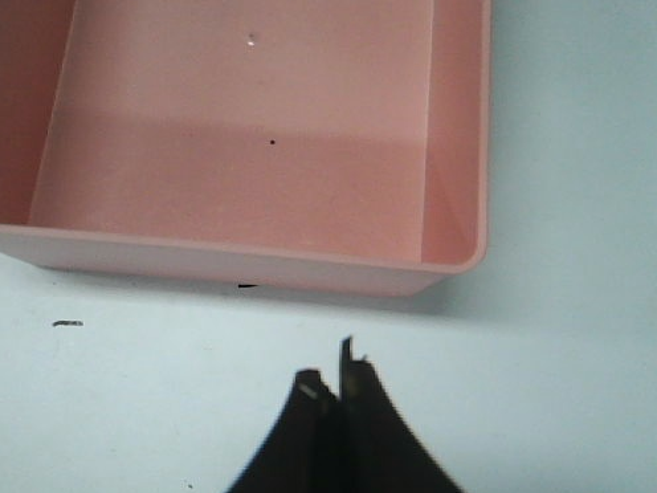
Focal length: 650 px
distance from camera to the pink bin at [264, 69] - 39.5 cm
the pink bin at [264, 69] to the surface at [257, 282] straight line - 13.5 cm
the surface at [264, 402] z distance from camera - 34.7 cm
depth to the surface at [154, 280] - 36.0 cm
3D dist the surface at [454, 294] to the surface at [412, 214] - 5.2 cm
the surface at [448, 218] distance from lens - 32.0 cm
